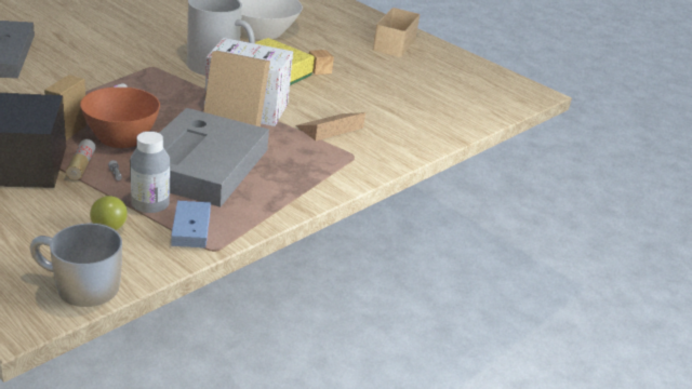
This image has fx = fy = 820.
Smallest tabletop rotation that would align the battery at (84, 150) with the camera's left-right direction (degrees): 89
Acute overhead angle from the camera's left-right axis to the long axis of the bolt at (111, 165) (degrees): 64
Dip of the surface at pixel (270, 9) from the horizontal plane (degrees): 56
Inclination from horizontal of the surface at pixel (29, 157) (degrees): 90
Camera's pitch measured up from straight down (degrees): 58
